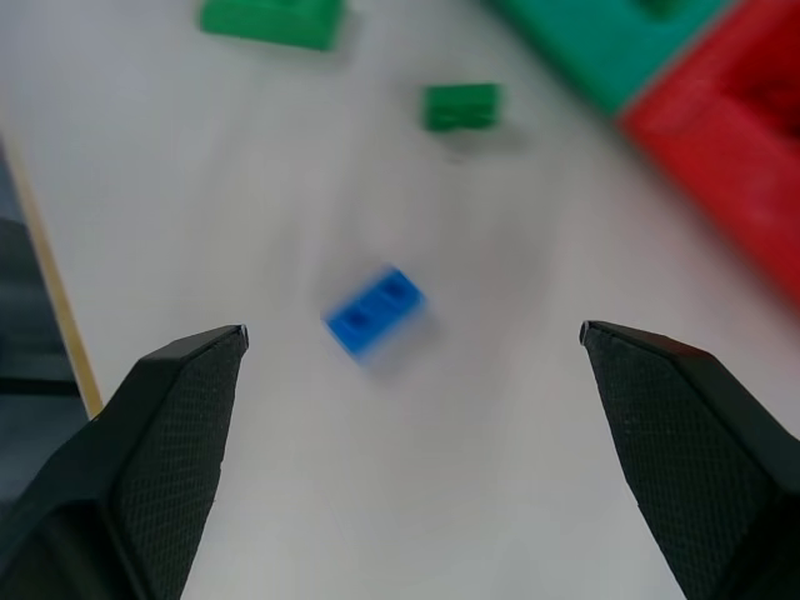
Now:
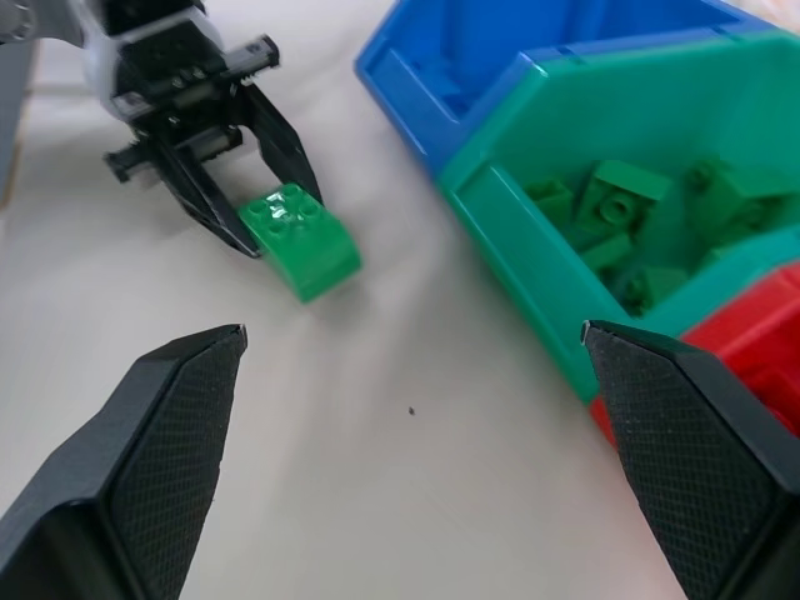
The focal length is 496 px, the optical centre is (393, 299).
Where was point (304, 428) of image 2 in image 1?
[349, 196]
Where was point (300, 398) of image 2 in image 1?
[338, 172]
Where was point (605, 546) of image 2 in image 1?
[627, 240]
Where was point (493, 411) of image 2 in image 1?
[516, 154]
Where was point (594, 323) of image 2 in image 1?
on the gripper
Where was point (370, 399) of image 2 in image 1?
[403, 163]
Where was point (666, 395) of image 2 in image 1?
on the gripper
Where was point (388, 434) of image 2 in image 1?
[426, 188]
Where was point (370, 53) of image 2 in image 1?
out of view
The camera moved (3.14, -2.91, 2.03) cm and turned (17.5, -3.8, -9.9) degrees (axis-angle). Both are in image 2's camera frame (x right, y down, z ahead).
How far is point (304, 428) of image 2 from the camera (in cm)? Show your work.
In image 1: (349, 196)
Lens distortion: small
With the camera's turn undone = (349, 196) rotated by (-17.5, 3.8, 9.9) degrees = (388, 345)
Parallax in x = 388 - 304 = 84 px
Pixels from centre = 388 - 393 = -5 px
Depth = (focal length * move right - pixels from centre * move ahead) / parallax = (496 * 3.14 - (-5) * 2.03) / 84 = (1557.44 - (-10.15)) / 84 = 1567.59 / 84 = 18.7 cm
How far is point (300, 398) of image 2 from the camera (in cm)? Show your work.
In image 1: (338, 172)
Lens distortion: small
With the camera's turn undone = (338, 172) rotated by (-17.5, 3.8, 9.9) degrees = (381, 321)
Parallax in x = 381 - 300 = 81 px
Pixels from centre = 381 - 393 = -12 px
Depth = (focal length * move right - pixels from centre * move ahead) / parallax = (496 * 3.14 - (-12) * 2.03) / 81 = (1557.44 - (-24.36)) / 81 = 1581.8 / 81 = 19.5 cm
